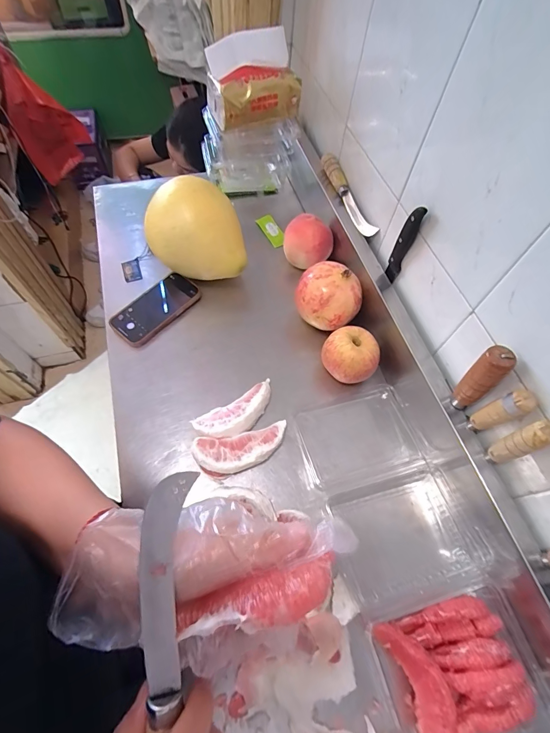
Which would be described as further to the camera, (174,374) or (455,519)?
(174,374)

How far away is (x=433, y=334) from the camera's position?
0.49 m

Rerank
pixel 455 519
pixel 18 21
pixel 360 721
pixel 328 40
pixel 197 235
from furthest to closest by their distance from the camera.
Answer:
pixel 18 21
pixel 328 40
pixel 197 235
pixel 455 519
pixel 360 721

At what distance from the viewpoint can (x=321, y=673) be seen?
14.90 inches

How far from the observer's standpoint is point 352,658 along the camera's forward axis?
39.6 cm

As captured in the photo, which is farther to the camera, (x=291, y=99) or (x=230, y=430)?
(x=291, y=99)

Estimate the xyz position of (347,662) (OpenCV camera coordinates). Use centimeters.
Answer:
(8.0, 32.5, 38.5)

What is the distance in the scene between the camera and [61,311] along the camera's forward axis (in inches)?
50.43

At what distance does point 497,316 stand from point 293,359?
11.80 inches

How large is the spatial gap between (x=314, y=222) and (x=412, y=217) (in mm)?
193

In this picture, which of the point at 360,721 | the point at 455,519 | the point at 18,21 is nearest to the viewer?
the point at 360,721

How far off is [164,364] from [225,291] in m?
0.17

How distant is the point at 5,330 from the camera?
1164mm

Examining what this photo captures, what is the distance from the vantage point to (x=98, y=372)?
137.3 cm

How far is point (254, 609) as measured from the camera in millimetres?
172

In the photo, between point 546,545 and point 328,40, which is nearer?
point 546,545

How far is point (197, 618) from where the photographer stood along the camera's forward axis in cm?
17.9

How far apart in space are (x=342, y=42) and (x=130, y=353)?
64.5 cm

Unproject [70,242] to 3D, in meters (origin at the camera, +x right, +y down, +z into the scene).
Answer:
(-0.869, -0.524, 1.486)

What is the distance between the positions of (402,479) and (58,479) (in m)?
0.41

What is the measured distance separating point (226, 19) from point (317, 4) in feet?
0.78

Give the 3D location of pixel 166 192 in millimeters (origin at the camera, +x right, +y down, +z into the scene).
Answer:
(-162, -260, 525)

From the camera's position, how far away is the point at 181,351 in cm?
57.1
